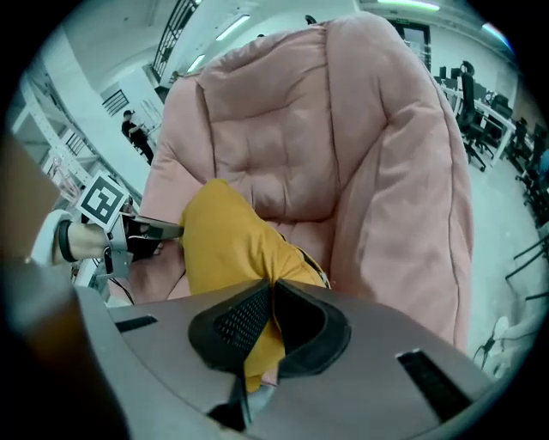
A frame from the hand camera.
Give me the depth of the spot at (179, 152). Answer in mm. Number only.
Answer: 307
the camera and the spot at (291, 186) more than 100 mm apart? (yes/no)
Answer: yes
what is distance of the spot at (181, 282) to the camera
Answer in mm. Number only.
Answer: 281
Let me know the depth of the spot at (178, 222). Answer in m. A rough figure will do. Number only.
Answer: 0.29
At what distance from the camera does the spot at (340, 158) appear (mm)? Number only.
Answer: 222
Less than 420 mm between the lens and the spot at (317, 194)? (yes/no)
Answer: yes
